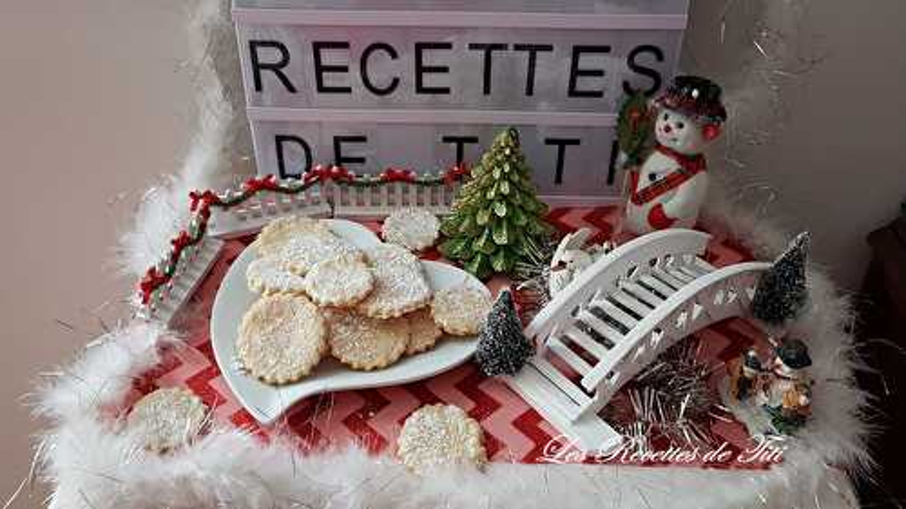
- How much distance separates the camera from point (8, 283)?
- I'd estimate 111.4 cm.
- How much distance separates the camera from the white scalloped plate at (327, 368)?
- I'd estimate 81.6 cm.
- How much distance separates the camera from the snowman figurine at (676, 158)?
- I'd estimate 88.1 cm.
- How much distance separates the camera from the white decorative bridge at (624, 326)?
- I'd estimate 83.2 cm.
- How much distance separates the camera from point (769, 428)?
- I'd estimate 79.7 cm.
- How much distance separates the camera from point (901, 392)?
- I'd estimate 105.2 cm.
